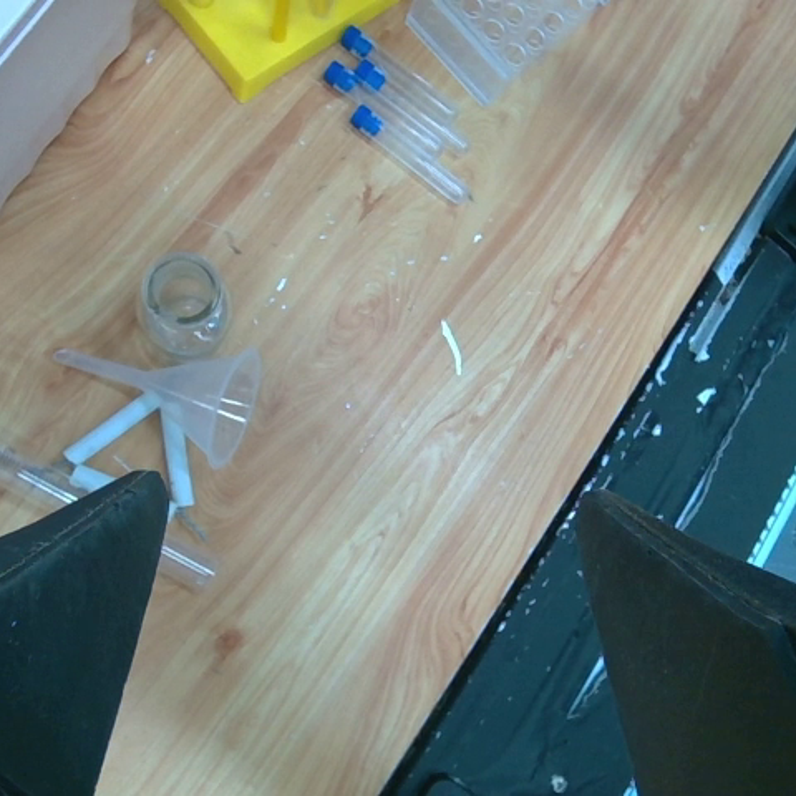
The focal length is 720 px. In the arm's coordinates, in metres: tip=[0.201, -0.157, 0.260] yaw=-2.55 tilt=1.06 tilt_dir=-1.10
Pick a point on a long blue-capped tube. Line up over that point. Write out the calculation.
Long blue-capped tube: at (375, 131)
Spot straight below the gripper: (275, 518)
Offset right in the image ≈ 0.048 m
Offset up in the image ≈ 0.229 m
Image right, in the arm's axes = (cos(yaw), sin(yaw)) = (cos(-2.55), sin(-2.55)) = (-0.830, -0.558)
Image up, in the arm's axes = (-sin(yaw), cos(yaw)) = (0.558, -0.830)
Move = offset right × image right + offset up × image up = 0.048 × (-0.830, -0.558) + 0.229 × (0.558, -0.830) = (0.088, -0.217) m
New position = tip + move = (0.201, -0.157) + (0.088, -0.217) = (0.289, -0.374) m
Length of the move = √(0.088² + (-0.217)²) = 0.234 m
Lined up already (within 0.02 m)? 0.234 ≥ 0.02, so no
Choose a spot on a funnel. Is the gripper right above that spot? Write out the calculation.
Funnel: at (209, 388)
Spot straight below the gripper: (275, 518)
Offset right in the image ≈ -0.038 m
Offset up in the image ≈ 0.063 m
Image right, in the arm's axes = (cos(yaw), sin(yaw)) = (cos(-2.55), sin(-2.55)) = (-0.830, -0.558)
Image up, in the arm's axes = (-sin(yaw), cos(yaw)) = (0.558, -0.830)
Move = offset right × image right + offset up × image up = -0.038 × (-0.830, -0.558) + 0.063 × (0.558, -0.830) = (0.067, -0.031) m
New position = tip + move = (0.201, -0.157) + (0.067, -0.031) = (0.268, -0.188) m
Length of the move = √(0.067² + (-0.031)²) = 0.074 m
Lined up (within 0.02 m)? 0.074 ≥ 0.02, so no
